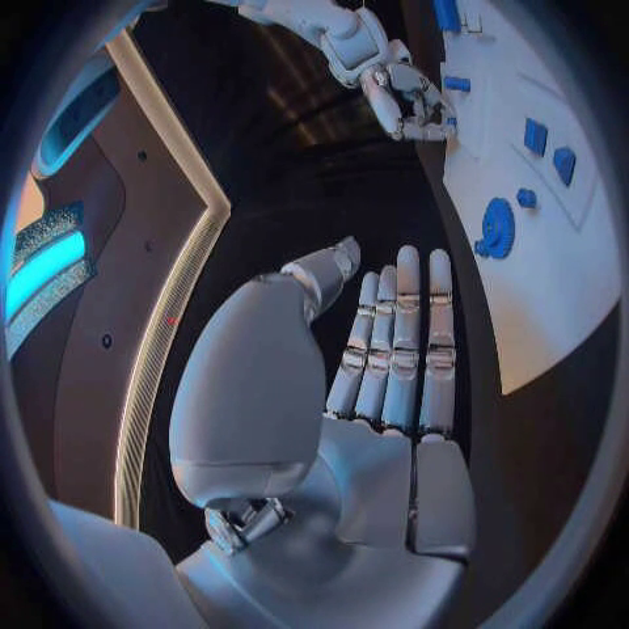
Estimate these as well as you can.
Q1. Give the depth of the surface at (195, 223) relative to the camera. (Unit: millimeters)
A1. That's 1398 mm.

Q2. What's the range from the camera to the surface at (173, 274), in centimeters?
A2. It's roughly 119.3 cm from the lens.

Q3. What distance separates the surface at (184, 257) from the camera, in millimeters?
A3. 1274 mm.

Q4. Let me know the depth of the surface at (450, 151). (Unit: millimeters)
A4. Looks like 228 mm.

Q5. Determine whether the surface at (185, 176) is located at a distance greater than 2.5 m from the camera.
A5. Nope

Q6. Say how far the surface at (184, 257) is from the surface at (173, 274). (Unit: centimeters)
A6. Approximately 16.0 cm.

